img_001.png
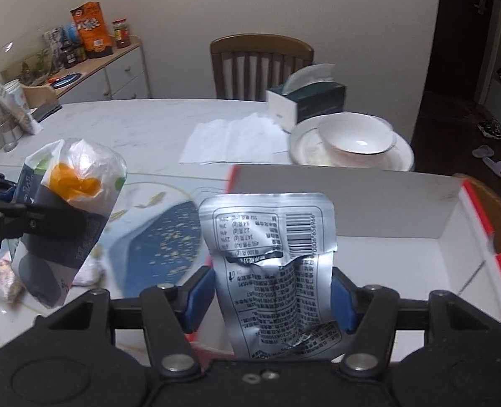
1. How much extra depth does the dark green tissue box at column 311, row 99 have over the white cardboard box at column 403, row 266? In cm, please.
Around 20.5cm, I think.
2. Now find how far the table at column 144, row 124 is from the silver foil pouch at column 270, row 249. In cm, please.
Straight line: 61.8cm.
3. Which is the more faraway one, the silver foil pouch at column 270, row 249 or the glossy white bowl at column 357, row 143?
The glossy white bowl, by depth.
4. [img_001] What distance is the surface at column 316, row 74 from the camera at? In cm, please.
57.8cm or so.
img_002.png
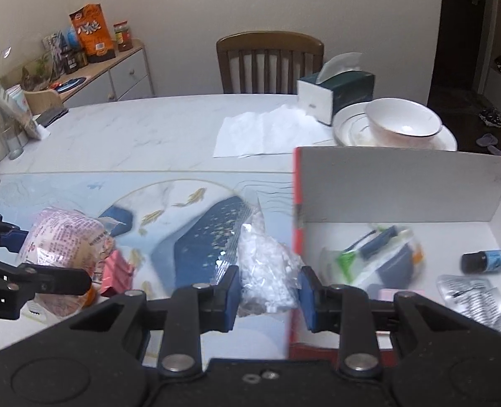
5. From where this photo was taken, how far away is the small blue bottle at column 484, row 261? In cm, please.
Looks like 27.2cm.
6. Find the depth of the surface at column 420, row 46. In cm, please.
About 104.2cm from the camera.
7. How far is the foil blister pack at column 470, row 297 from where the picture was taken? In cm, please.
About 25.4cm.
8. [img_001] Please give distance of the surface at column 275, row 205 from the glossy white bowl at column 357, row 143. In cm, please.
35.5cm
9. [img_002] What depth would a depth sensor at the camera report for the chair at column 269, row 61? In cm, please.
About 121.6cm from the camera.
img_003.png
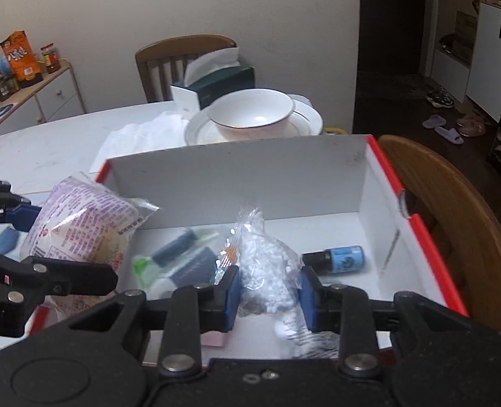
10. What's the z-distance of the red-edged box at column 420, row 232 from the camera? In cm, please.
Approximately 19.8cm.
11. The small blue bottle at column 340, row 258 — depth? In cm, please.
28.6cm.
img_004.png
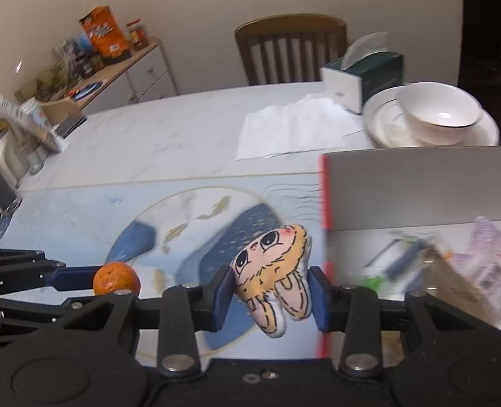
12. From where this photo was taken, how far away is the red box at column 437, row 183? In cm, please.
26.8cm.
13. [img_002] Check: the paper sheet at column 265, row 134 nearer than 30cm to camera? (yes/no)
No.
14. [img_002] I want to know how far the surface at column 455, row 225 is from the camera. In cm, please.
Approximately 34.4cm.
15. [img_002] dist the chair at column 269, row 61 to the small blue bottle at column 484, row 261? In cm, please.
Around 117.0cm.
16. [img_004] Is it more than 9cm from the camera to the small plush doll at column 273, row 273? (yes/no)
Yes.
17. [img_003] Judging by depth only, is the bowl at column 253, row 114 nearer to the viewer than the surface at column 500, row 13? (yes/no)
Yes.
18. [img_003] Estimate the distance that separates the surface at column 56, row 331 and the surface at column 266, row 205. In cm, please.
About 30.1cm.
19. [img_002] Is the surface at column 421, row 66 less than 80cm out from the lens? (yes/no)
No.
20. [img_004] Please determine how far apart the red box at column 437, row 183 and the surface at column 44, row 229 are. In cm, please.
My estimate is 60.5cm.
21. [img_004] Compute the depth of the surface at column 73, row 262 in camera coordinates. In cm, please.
I'd estimate 40.2cm.
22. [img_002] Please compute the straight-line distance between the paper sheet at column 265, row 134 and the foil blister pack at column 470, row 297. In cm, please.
Estimated: 41.6cm.
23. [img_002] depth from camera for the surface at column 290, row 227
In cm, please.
Roughly 38.0cm.
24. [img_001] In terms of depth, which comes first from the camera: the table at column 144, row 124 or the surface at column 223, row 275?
Going with the surface at column 223, row 275.
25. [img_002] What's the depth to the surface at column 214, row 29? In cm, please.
Depth: 116.4cm.
